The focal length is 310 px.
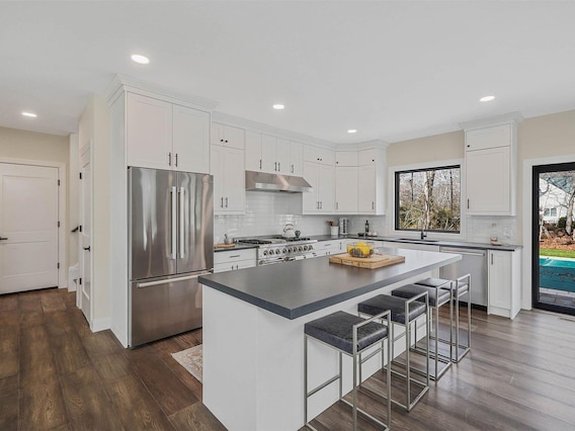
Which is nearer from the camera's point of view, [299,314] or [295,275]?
[299,314]

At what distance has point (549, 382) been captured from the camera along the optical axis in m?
2.39

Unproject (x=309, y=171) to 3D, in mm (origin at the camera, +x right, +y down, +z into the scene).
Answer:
(388, -775, 5374)

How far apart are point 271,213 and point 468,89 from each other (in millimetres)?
3281

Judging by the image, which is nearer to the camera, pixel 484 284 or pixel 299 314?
pixel 299 314

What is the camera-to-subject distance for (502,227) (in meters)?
4.38

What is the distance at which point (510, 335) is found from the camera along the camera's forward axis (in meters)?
3.32

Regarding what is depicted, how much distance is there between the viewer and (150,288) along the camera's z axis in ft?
10.3

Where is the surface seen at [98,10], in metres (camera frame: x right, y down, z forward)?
(-1.24, -1.34, 2.02)

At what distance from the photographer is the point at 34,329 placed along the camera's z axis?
3535 millimetres

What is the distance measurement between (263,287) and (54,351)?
2.57m

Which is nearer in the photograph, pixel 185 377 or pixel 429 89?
pixel 185 377

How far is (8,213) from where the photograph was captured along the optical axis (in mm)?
4926

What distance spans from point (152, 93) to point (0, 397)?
2843mm

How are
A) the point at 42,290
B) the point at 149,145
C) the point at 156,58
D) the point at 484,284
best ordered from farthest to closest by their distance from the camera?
the point at 42,290, the point at 484,284, the point at 149,145, the point at 156,58

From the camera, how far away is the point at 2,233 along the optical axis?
16.0 feet

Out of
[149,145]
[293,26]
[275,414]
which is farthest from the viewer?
[149,145]

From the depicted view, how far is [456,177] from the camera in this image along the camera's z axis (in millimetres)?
5000

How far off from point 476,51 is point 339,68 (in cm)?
111

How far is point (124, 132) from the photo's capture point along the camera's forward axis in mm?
3066

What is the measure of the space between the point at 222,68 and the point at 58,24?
3.93ft

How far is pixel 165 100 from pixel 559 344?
189 inches

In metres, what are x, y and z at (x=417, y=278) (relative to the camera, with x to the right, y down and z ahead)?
(1.36, 0.66, 3.18)
